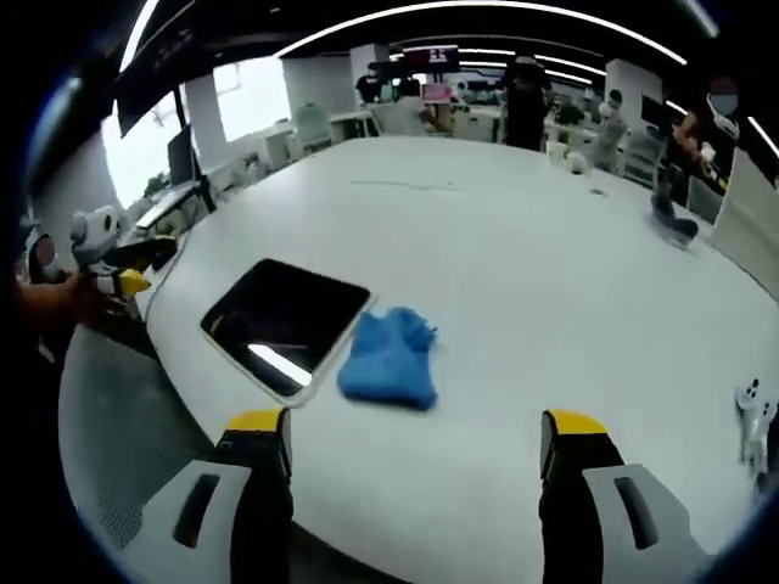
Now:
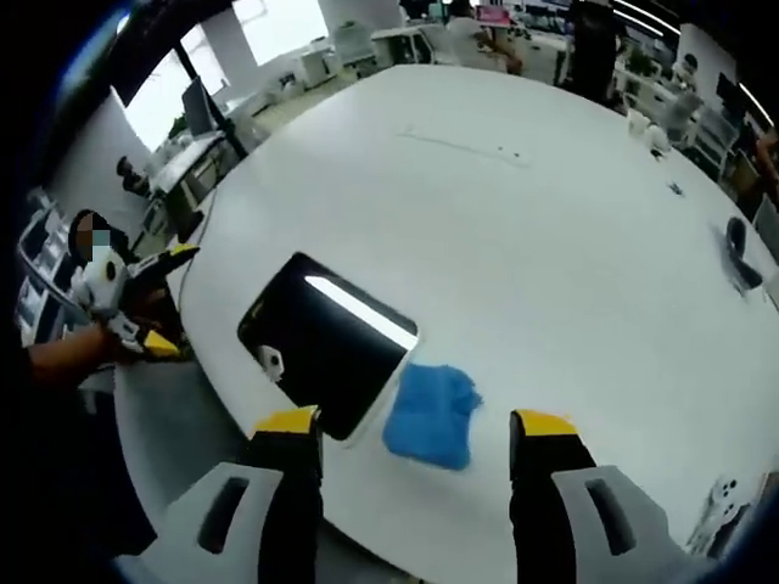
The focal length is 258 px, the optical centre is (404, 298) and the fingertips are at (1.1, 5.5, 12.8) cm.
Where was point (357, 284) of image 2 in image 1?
[315, 273]
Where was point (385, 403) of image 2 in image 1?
[340, 354]
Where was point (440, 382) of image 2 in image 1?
[392, 319]
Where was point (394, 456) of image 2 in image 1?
[352, 401]
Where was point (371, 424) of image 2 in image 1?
[327, 375]
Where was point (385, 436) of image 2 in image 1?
[340, 380]
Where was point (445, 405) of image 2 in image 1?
[400, 341]
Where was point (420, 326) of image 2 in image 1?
[373, 292]
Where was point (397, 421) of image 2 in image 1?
[352, 365]
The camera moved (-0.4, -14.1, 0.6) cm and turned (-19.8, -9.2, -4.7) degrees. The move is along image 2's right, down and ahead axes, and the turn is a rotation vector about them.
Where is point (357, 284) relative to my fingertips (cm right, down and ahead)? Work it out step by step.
Same point in image 1: (315, 273)
Lens distortion: small
Corrected for the turn = (315, 273) rotated by (19.8, 9.2, 4.7) degrees = (359, 173)
Shift in y = 173 - 284 = -111 px
Pixels from centre = 173 - 298 = -125 px
Depth = (focal length × move down - pixels from centre × move ahead) / shift = (258 × (-14.1) - (-125) × 0.6) / (-111) = (-3637.8 - (-75)) / (-111) = -3562.8 / (-111) = 32.1 cm
Right of the camera ≈ -6.0 cm
Down from the camera ≈ -1.8 cm
From the fingertips = (right, down, depth) - fingertips = (-6.0, -1.8, 32.1) - (1.1, 5.5, 12.8) = (-7.1, -7.3, 19.3) cm
Would closing now pinch that exact spot? no
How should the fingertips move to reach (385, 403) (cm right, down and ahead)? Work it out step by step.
Same point in image 1: (340, 354)
Lens distortion: small
Corrected for the turn = (340, 354) rotated by (19.8, 9.2, 4.7) degrees = (383, 260)
Shift in y = 260 - 403 = -143 px
Pixels from centre = 260 - 298 = -38 px
Depth = (focal length × move down - pixels from centre × move ahead) / shift = (258 × (-14.1) - (-38) × 0.6) / (-143) = (-3637.8 - (-22.8)) / (-143) = -3615 / (-143) = 25.3 cm
Right of the camera ≈ -2.0 cm
Down from the camera ≈ 11.0 cm
From the fingertips = (right, down, depth) - fingertips = (-2.0, 11.0, 25.3) - (1.1, 5.5, 12.8) = (-3.1, 5.5, 12.5) cm
Would closing now pinch that exact spot? no
